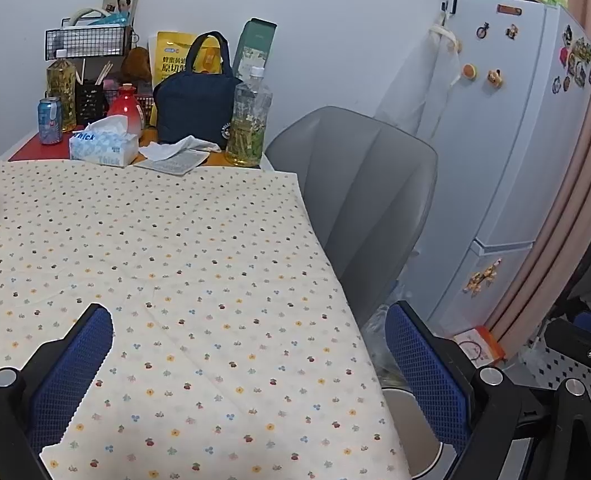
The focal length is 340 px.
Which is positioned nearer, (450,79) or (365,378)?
(365,378)

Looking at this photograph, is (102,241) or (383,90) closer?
(102,241)

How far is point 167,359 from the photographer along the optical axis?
1.086 ft

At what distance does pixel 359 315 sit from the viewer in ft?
2.65

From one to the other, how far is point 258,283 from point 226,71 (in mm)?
603

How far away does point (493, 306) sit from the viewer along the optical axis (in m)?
1.42

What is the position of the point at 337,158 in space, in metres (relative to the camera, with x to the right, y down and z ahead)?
(0.114, -0.213, 0.894)

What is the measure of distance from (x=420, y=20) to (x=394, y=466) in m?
1.40

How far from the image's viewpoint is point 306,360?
14.92 inches

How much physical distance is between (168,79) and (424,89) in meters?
1.00

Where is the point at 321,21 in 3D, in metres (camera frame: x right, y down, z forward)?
(0.115, -0.750, 1.021)

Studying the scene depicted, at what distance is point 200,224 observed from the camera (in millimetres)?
546

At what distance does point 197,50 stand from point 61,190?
20.89 inches

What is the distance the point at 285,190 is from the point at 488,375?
2.202ft

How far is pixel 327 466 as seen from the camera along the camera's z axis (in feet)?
0.90

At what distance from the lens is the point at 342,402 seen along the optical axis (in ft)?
1.11

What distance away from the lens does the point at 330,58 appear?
1.11 meters

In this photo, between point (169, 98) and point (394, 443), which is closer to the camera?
point (394, 443)

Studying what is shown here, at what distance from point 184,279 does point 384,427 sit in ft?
1.01

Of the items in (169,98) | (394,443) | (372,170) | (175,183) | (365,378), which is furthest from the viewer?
(372,170)

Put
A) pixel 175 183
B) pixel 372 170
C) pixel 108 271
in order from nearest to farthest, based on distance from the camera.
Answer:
1. pixel 108 271
2. pixel 175 183
3. pixel 372 170

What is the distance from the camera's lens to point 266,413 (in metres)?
0.31

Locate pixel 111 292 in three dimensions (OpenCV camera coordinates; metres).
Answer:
(-0.224, 0.069, 0.379)
